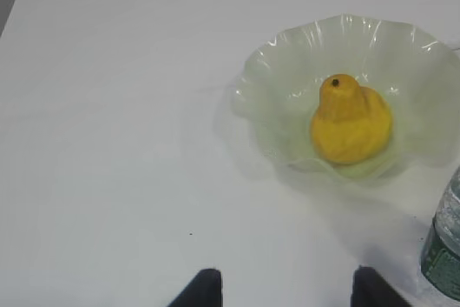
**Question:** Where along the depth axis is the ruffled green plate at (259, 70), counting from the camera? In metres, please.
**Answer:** ~0.435 m.

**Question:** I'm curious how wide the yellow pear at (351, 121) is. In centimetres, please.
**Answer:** ~7.1 cm.

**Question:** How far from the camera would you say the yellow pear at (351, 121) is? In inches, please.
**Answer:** ~14.3 in.

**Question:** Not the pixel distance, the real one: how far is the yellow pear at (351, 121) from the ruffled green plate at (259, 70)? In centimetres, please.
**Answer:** ~12.4 cm.

